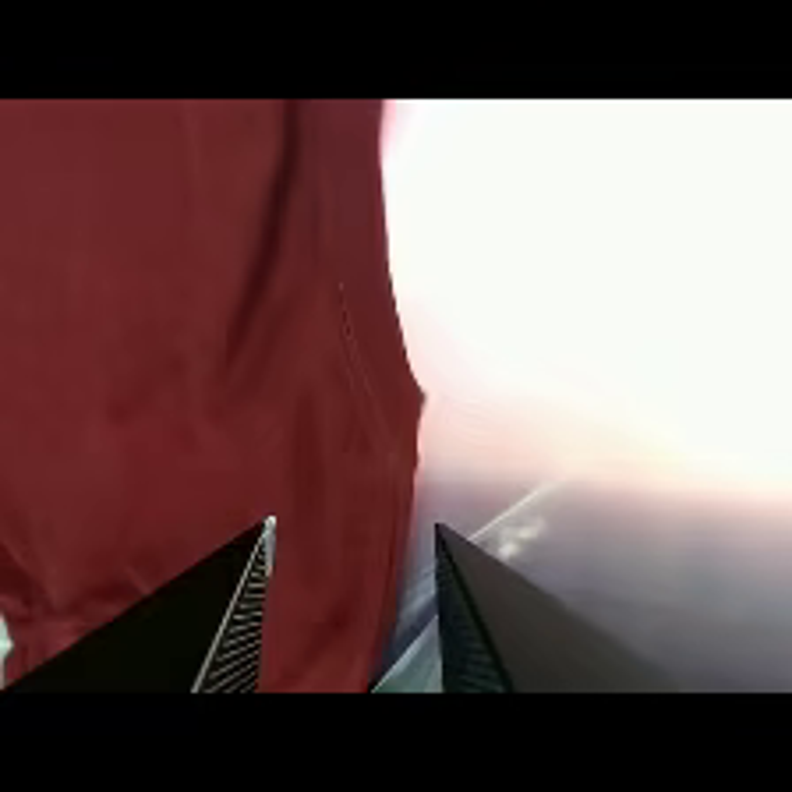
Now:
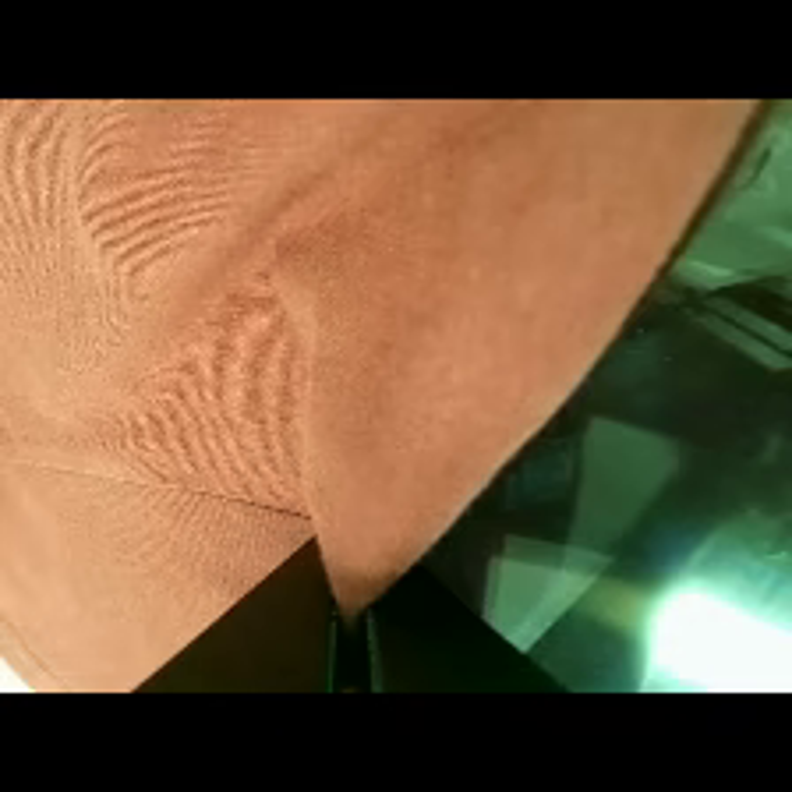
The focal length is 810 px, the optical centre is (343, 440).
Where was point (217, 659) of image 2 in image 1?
on the gripper
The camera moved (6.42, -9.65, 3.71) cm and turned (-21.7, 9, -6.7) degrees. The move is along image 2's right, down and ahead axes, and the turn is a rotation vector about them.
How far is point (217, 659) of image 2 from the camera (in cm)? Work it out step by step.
In image 1: it moves with the camera, so can't triangulate
Depth ≈ 13.0 cm
